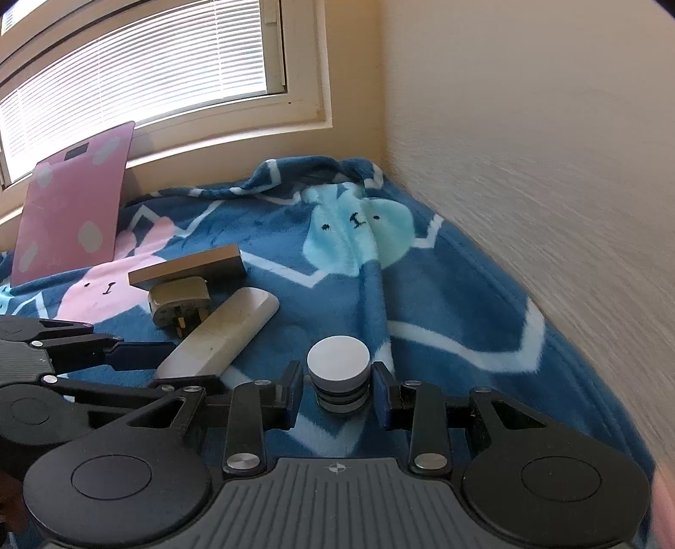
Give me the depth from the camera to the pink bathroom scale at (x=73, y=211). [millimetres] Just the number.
360
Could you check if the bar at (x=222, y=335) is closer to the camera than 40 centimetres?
Yes
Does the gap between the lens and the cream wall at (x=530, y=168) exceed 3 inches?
Yes
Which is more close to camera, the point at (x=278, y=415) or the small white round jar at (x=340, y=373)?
point at (x=278, y=415)
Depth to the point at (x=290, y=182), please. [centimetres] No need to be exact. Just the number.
41
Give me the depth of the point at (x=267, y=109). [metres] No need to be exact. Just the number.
0.48
